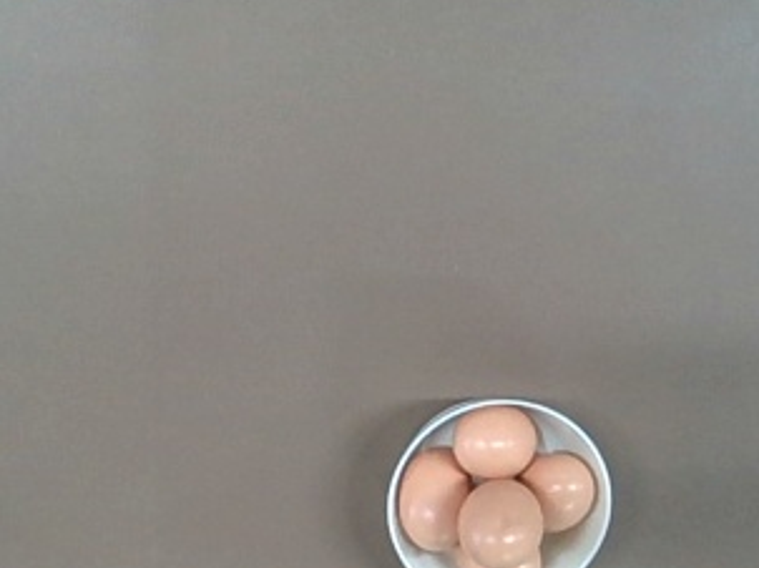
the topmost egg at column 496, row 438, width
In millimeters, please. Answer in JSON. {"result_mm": 43}
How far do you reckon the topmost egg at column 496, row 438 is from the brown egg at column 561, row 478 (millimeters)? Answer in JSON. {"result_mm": 42}
